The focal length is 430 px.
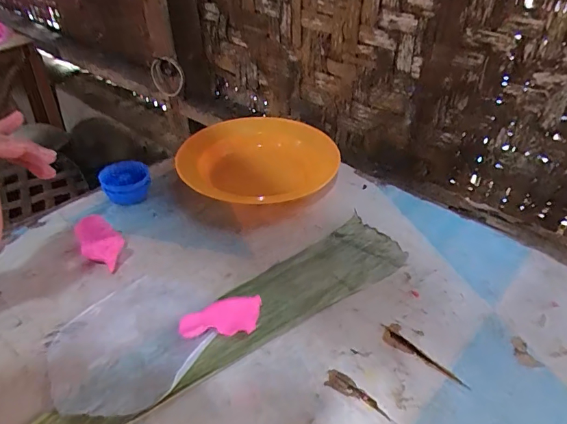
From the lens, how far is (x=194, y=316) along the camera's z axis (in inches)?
16.11

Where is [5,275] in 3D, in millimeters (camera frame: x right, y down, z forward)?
(-297, 68, 462)

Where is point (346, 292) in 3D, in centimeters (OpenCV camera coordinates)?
(6.7, 8.5, 45.5)

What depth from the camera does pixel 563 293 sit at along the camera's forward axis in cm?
44.8

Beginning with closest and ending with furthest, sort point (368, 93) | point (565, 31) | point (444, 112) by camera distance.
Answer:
point (565, 31), point (444, 112), point (368, 93)

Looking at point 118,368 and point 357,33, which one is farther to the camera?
point 357,33

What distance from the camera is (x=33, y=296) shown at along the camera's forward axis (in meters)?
0.44

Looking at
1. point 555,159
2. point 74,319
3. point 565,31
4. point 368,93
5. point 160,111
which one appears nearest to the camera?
point 74,319

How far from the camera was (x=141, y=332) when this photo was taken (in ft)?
1.31

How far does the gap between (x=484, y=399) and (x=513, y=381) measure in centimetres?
3.5

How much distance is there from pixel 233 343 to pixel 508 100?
523 millimetres

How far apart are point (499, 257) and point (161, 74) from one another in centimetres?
82.5

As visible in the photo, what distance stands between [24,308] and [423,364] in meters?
0.39

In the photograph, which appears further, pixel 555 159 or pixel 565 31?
pixel 555 159

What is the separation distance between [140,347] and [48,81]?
1.24 meters

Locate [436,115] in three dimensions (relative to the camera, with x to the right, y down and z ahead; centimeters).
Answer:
(25.4, -16.0, 71.9)

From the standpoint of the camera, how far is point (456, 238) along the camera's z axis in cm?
52.0

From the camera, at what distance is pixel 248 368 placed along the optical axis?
38.6cm

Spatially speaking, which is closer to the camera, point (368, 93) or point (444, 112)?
point (444, 112)

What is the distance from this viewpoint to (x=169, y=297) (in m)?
0.44

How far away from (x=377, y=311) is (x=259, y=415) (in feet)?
0.51

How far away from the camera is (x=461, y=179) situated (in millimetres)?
748

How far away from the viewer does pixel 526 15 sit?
0.55m
